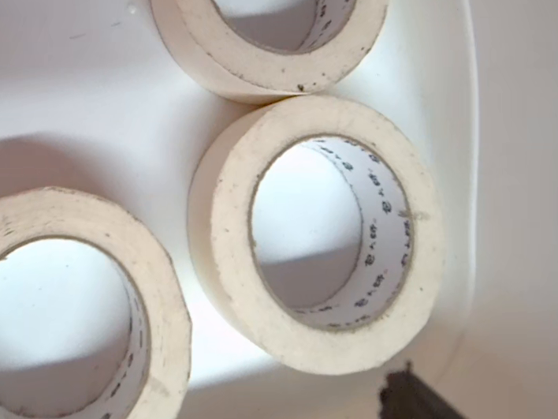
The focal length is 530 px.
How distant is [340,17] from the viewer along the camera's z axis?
27.2cm

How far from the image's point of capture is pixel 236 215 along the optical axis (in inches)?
9.50

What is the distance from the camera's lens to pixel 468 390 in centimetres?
30.3

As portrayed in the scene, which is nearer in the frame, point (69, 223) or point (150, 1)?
point (69, 223)

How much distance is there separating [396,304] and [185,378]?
10.1cm

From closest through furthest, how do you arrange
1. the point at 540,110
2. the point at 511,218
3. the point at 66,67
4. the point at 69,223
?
the point at 69,223
the point at 66,67
the point at 540,110
the point at 511,218

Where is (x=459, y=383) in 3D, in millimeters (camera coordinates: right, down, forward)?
(77, 71, 307)

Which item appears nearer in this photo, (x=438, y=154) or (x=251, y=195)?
(x=251, y=195)

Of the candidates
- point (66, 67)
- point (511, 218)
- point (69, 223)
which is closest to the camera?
point (69, 223)

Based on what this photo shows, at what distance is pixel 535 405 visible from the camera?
28.6 cm

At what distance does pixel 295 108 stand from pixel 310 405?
0.14m

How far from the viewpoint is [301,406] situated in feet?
0.96

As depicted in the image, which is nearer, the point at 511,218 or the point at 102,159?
the point at 102,159

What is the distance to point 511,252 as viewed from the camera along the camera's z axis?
306mm

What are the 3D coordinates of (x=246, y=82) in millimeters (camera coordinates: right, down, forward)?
(-14, -53, 243)

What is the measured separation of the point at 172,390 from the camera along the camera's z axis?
229 millimetres

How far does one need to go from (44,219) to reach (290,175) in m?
0.13

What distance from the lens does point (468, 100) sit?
0.30 metres

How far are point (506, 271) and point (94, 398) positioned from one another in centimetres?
20.4

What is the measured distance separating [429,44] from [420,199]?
84mm

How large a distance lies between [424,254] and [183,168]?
11.4cm

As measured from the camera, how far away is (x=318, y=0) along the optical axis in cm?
29.7

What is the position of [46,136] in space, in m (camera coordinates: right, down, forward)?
(-0.108, -0.030, 0.235)
